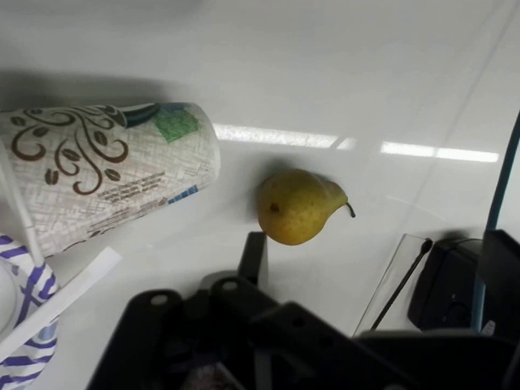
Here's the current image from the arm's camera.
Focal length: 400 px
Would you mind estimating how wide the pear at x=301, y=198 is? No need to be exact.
~62 mm

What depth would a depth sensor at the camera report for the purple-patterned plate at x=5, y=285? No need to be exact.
~273 mm

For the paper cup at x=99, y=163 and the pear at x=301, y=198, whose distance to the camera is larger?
the pear

